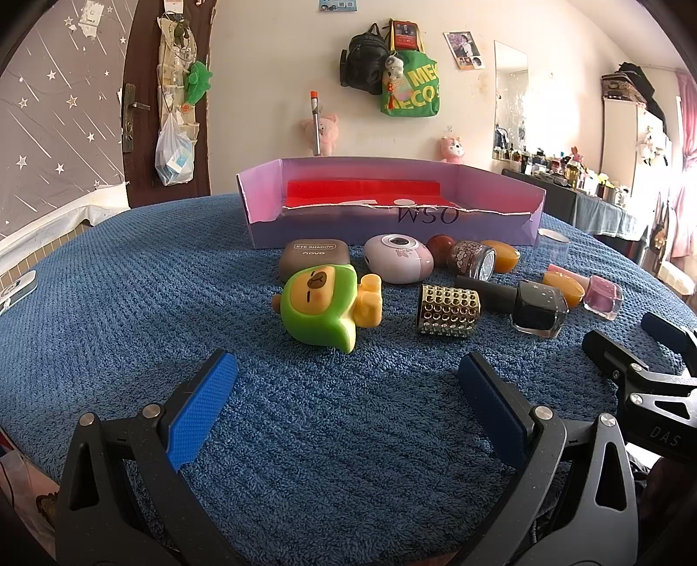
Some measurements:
A person stands across from the camera looking straight at it. To that person, is the green toy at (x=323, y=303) on the right or left side of the gold studded cylinder at (x=446, y=311)?

Right

If the green toy were pushed directly away from the gold studded cylinder at (x=446, y=311), would it move to the left or right in the image?

Left

Is the horizontal gap from the pink box at (x=482, y=189) to the left edge bigger than half the image width?

Yes

